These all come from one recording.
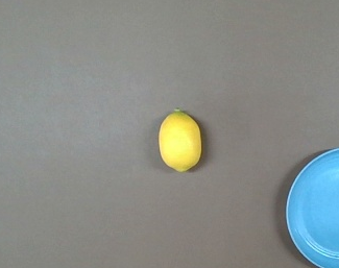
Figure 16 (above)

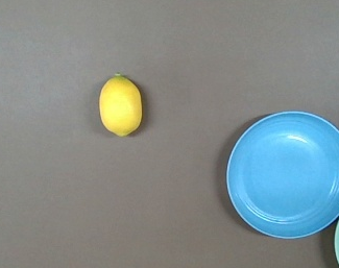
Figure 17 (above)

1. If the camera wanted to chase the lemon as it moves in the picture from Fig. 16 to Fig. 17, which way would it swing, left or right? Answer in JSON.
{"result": "left"}
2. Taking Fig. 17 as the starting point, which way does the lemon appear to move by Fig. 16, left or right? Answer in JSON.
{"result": "right"}
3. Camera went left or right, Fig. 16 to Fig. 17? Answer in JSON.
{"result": "right"}
